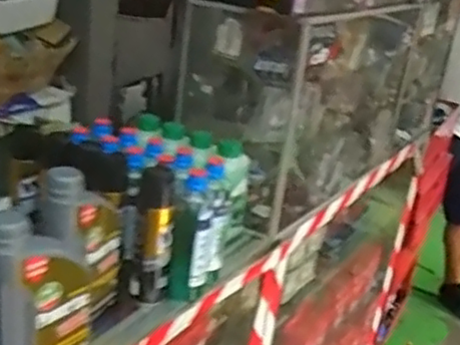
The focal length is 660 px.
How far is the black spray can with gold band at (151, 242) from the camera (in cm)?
93.8
